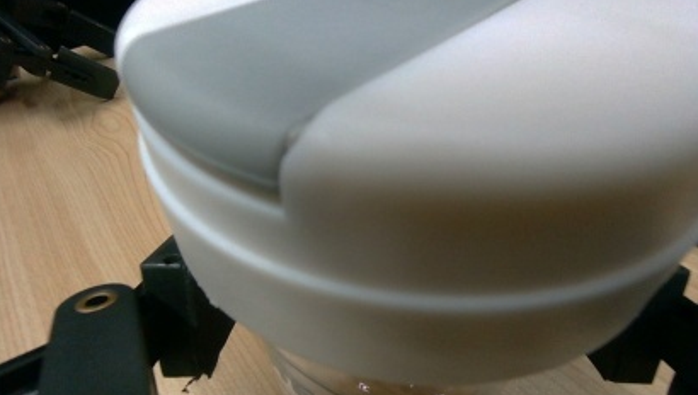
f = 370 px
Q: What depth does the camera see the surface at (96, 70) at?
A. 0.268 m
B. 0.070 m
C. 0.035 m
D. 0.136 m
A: A. 0.268 m
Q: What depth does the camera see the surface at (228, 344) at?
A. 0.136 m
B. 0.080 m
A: A. 0.136 m
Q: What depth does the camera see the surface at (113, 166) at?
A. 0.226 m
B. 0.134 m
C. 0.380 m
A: A. 0.226 m
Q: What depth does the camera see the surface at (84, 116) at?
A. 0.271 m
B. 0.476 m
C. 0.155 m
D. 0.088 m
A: A. 0.271 m
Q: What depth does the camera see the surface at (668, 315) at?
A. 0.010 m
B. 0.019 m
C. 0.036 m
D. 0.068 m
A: D. 0.068 m
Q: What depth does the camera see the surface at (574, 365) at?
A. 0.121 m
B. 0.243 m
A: A. 0.121 m
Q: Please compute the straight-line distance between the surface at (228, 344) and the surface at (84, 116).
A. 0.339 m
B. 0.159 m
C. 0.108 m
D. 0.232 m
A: D. 0.232 m
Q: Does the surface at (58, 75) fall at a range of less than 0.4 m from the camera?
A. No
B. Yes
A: B. Yes
